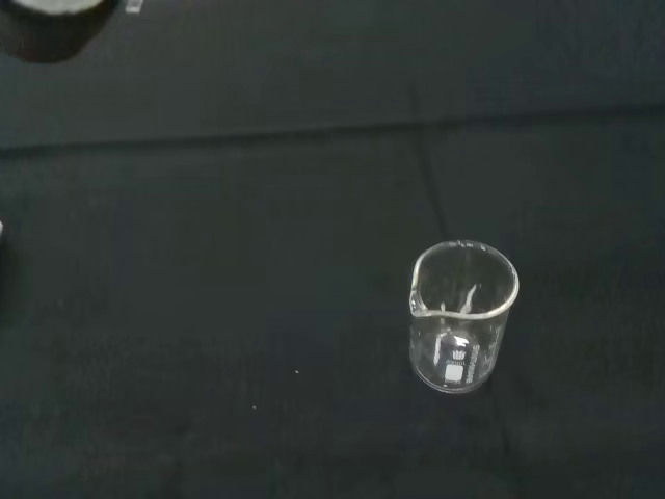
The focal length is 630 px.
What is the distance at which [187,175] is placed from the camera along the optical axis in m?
0.630

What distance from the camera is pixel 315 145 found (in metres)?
0.658

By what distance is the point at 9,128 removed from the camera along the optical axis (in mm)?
687

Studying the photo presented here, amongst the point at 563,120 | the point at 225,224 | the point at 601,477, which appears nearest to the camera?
the point at 601,477

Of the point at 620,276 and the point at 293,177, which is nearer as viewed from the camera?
the point at 620,276

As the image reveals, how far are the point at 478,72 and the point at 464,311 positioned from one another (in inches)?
15.11

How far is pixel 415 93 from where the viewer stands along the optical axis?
714 mm

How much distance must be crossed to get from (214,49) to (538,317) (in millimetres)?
513

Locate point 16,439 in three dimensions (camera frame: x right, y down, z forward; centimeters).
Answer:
(-22.3, 13.2, 44.8)

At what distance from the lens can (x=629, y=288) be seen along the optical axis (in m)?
0.525

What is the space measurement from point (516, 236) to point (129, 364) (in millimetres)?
342

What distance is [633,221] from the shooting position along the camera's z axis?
57.4 centimetres

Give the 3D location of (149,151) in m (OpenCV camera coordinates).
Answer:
(-0.192, -0.102, 0.656)

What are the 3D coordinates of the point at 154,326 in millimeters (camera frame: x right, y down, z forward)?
(-145, 61, 509)

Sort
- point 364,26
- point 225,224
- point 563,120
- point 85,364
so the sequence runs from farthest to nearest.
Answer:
1. point 364,26
2. point 563,120
3. point 225,224
4. point 85,364

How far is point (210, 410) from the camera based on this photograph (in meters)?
0.459

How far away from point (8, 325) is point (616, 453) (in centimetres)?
46.4

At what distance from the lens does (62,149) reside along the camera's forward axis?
660 mm

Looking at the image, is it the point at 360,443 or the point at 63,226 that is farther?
the point at 63,226

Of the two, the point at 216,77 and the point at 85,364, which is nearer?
the point at 85,364

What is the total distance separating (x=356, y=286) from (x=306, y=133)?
21.3 cm

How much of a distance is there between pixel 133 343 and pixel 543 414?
31.1 centimetres

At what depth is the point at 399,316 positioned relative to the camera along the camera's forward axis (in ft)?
1.674
